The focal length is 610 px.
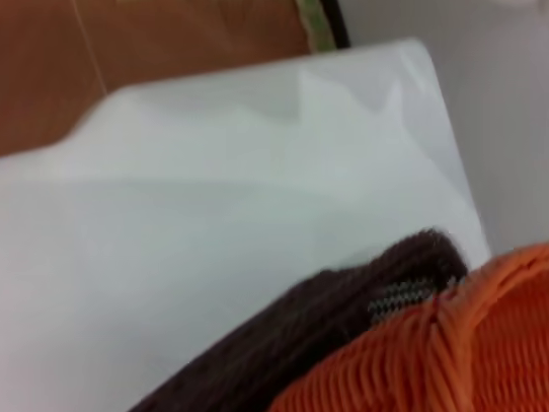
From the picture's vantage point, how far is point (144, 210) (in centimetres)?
35.9

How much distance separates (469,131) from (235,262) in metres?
0.915

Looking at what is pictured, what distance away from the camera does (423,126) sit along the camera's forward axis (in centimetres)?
60.1

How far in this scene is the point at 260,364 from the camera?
0.912 ft

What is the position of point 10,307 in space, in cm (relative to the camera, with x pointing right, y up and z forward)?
(-12.7, -4.9, 29.8)

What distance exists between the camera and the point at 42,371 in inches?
11.95

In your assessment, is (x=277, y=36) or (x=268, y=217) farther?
(x=277, y=36)

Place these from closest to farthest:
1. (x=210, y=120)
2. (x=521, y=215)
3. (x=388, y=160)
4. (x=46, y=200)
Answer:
(x=46, y=200), (x=210, y=120), (x=388, y=160), (x=521, y=215)

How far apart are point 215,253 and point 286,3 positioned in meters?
1.493

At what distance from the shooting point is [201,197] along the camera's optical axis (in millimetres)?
390

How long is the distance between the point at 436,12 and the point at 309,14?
51.8 centimetres

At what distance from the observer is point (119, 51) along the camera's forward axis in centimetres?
132.5

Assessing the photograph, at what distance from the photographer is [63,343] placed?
1.028ft

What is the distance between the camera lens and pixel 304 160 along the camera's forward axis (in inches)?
18.38

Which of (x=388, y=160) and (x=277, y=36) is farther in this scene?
(x=277, y=36)

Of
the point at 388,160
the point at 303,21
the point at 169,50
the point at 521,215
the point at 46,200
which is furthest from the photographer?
the point at 303,21

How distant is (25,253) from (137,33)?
1145 millimetres

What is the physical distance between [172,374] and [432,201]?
329mm

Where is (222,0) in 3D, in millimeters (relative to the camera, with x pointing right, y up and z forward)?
(-132, 520, 1576)

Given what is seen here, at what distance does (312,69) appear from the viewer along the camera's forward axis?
49.3 centimetres

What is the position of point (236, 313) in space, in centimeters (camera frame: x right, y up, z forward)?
(-2.5, -6.9, 39.5)

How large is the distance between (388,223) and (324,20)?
147.1cm

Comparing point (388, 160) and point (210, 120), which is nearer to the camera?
point (210, 120)
